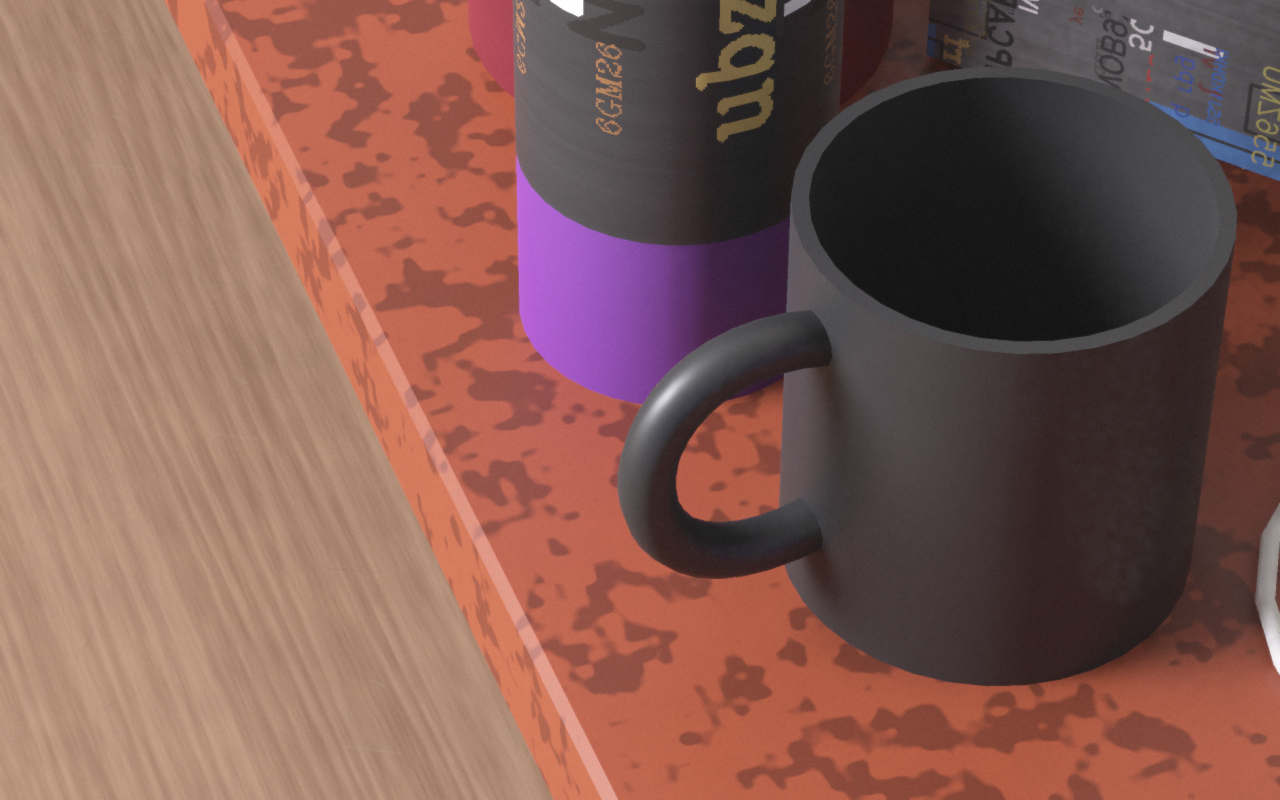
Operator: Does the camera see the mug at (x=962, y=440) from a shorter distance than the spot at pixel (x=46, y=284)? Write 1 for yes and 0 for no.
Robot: 1
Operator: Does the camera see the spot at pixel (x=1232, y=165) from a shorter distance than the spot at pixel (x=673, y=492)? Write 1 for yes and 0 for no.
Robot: 0
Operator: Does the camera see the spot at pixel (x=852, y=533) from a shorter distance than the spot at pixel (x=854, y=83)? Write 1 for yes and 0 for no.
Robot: 1
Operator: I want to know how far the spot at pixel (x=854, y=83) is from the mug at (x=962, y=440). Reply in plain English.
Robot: Around 17.3 centimetres.
